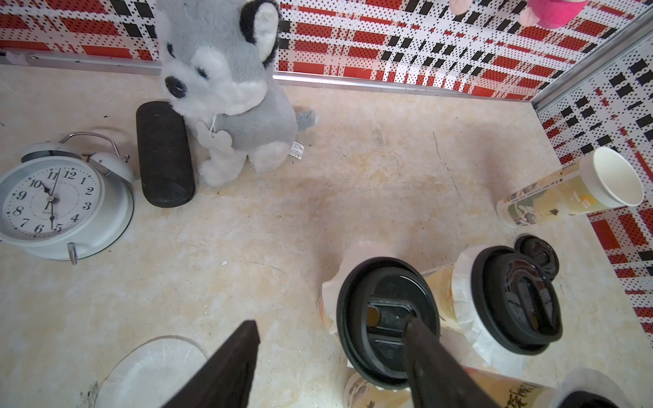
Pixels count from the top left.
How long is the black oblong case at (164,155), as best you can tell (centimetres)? 15.9 cm
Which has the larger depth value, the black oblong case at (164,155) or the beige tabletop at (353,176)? the beige tabletop
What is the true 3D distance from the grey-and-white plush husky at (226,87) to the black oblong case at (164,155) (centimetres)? 16.6 cm
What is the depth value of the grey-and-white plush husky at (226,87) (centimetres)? 22.9 cm
